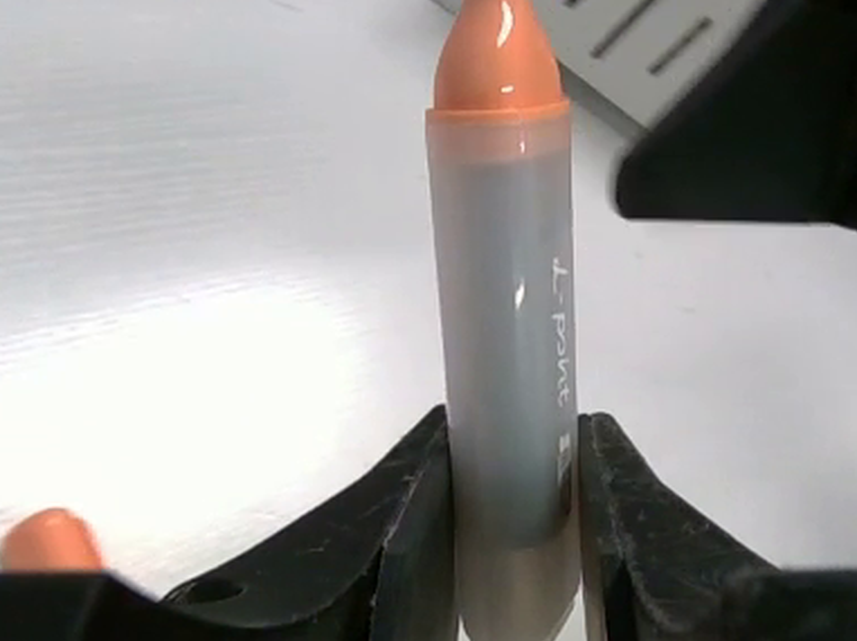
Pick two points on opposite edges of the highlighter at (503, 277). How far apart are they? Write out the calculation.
True size ~ 1.7 cm
Edge pixels: (440, 279), (573, 276)
Size in pixels = sqrt((573 - 440)**2 + (279 - 276)**2) = 133 px
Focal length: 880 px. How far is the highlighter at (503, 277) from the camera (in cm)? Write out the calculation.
Depth = focal length * true size / size in pixels = 880 * 1.7 / 133 = 11.2 cm
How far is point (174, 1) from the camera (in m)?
0.38
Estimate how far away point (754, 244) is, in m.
0.58
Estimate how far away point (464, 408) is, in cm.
12.0
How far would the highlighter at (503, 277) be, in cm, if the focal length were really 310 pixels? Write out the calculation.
Depth = focal length * true size / size in pixels = 310 * 1.7 / 133 = 4.0 cm
